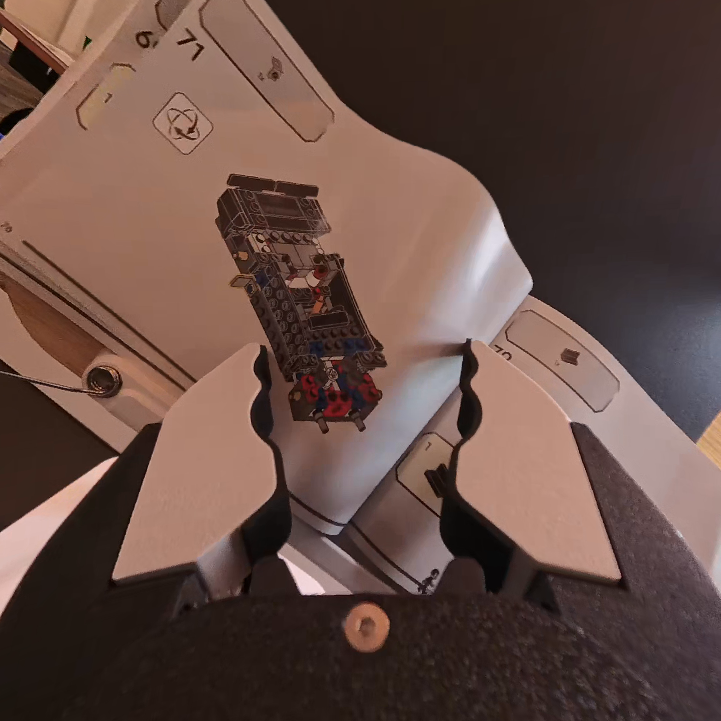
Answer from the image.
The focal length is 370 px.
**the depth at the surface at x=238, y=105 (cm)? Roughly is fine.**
14

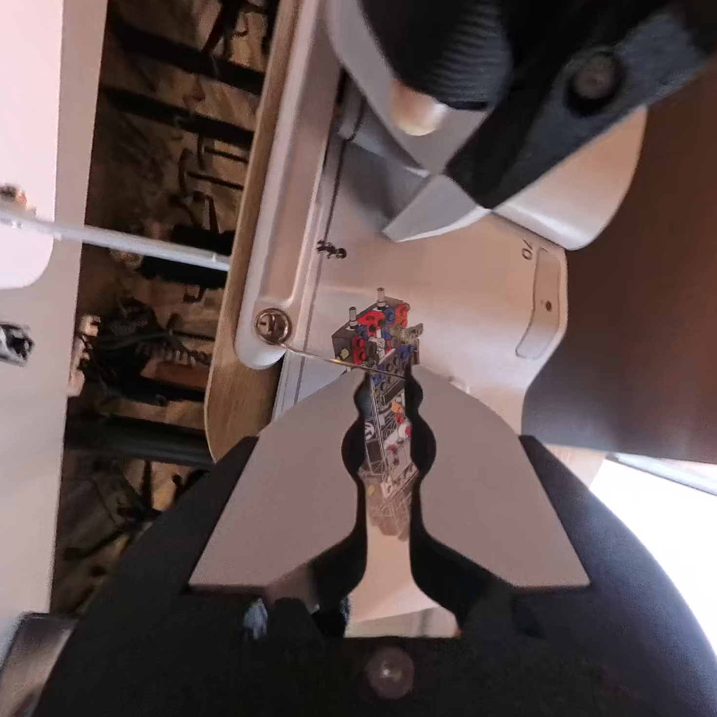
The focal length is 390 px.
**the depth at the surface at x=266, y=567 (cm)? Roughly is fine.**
6

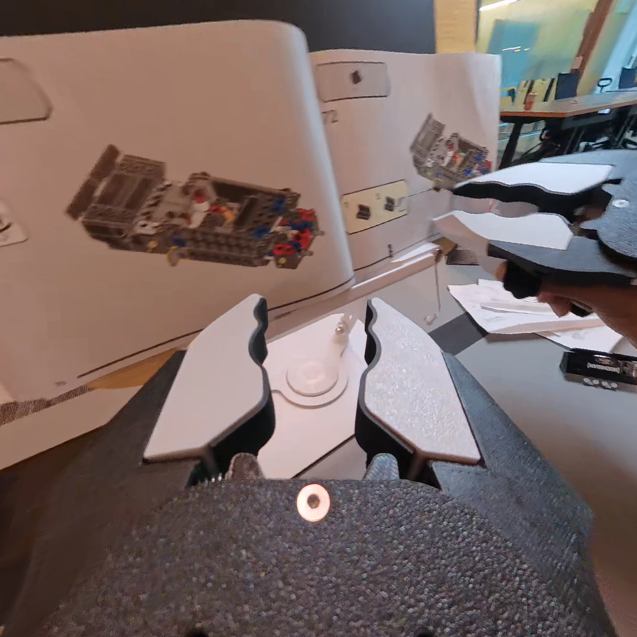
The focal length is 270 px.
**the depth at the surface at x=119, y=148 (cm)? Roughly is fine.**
11

